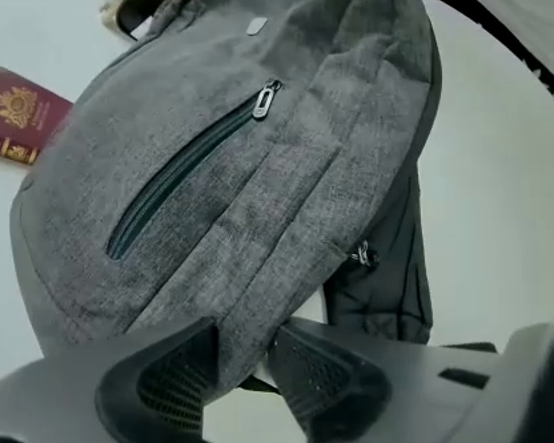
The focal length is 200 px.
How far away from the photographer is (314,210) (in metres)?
0.099

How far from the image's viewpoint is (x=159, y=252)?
0.309 feet

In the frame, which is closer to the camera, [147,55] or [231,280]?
[231,280]

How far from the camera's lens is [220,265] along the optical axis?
9.7 centimetres

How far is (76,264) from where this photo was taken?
0.280 feet

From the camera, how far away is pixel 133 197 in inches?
3.68

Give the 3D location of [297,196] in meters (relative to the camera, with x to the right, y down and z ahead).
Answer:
(0.010, -0.013, 0.101)

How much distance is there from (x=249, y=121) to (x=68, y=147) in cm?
13.4

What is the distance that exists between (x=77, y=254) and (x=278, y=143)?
14.0cm

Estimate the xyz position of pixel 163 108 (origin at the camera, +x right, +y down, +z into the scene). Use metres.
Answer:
(-0.071, -0.074, 0.106)

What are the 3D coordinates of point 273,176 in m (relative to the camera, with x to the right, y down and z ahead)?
(-0.001, -0.024, 0.104)

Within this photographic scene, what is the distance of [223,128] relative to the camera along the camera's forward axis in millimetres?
109

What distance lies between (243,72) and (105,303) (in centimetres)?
17.6

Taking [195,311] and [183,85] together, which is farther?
[183,85]

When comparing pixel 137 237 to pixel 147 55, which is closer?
pixel 137 237

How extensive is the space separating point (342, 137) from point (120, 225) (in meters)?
0.135

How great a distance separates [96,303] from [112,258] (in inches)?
1.18

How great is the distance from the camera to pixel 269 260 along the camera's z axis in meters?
0.096

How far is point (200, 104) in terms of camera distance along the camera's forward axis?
4.36 inches

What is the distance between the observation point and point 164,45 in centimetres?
13.1

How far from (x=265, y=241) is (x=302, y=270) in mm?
23
